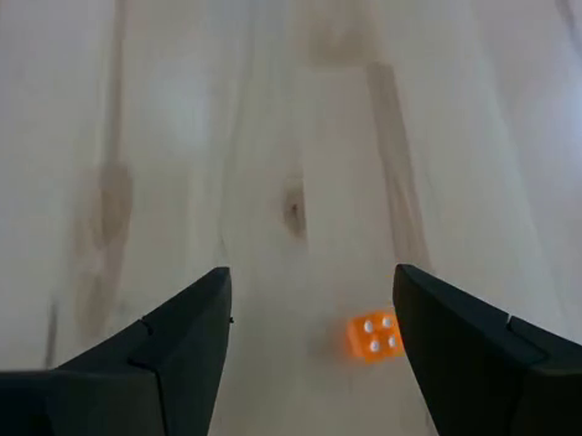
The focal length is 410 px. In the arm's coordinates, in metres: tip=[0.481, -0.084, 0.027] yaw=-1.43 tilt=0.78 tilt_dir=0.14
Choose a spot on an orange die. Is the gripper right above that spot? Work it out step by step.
Orange die: pixel (373, 328)
Where the gripper would land: (314, 314)
Error right in the image: about 0.019 m
Error up in the image: about -0.006 m
Image right, in the arm's axes = (cos(yaw), sin(yaw)) = (cos(-1.43), sin(-1.43)) = (0.140, -0.990)
Image up, in the arm's axes = (-sin(yaw), cos(yaw)) = (0.990, 0.140)
Move = error right * image right + error up * image up = 0.019 * (0.140, -0.990) + (-0.006) * (0.990, 0.140) = (-0.003, -0.020) m
Target = tip + move = (0.481, -0.084) + (-0.003, -0.020) = (0.478, -0.104) m
Distance to move = sqrt((-0.003)^2 + (-0.020)^2) = 0.02022 m
Lined up (within 0.02 m)? 0.02022 >= 0.02, so no
